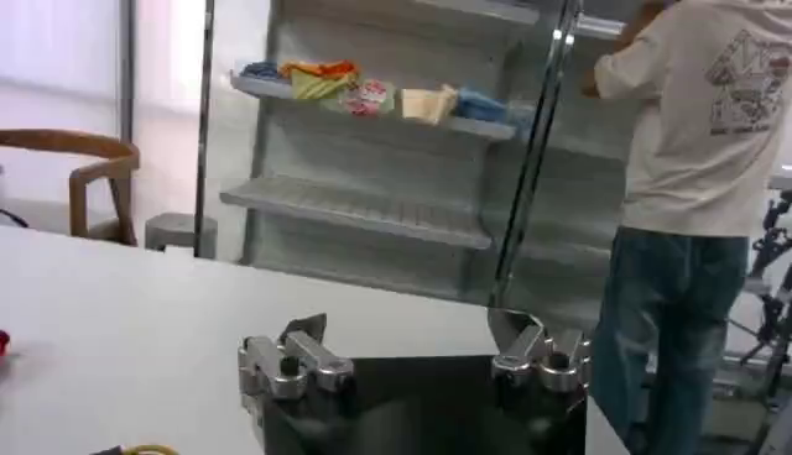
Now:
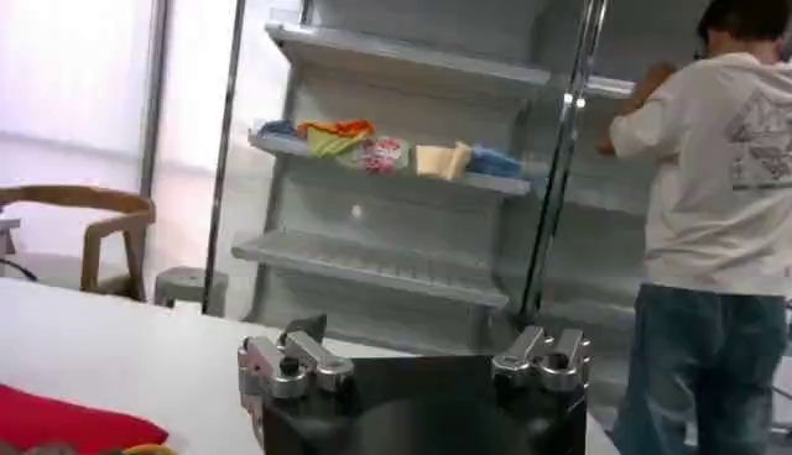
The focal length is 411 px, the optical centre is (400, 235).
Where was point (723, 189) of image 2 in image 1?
[701, 133]
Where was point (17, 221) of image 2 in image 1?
[1, 167]
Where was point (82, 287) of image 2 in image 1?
[72, 233]
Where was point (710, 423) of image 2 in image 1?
[670, 353]
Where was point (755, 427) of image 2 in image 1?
[708, 355]
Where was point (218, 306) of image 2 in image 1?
[209, 249]
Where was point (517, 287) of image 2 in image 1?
[500, 230]
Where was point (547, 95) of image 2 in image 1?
[536, 36]
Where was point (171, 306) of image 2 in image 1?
[162, 250]
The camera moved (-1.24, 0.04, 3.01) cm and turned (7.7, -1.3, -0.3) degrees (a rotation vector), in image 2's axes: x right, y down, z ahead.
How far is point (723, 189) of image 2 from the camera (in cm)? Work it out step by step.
Match in image 1: (701, 133)
Lens distortion: small
Without the rotation = (701, 133) rotated by (-7.7, 1.3, 0.3) degrees = (709, 190)
Shift in x = 709 - 723 = -14 px
Pixels from centre = 709 - 400 = 309 px
Depth = (focal length * move right - pixels from centre * move ahead) / shift = (411 * (-1.24) - 309 * 3.01) / (-14) = (-509.64 - 930.09) / (-14) = -1439.73 / (-14) = 102.8 cm
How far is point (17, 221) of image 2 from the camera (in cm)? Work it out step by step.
Match in image 1: (1, 167)
Lens distortion: small
Without the rotation = (1, 167) rotated by (-7.7, 1.3, 0.3) degrees = (24, 222)
Shift in x = 24 - 17 = 7 px, too small to triangulate
Depth: about 97.0 cm
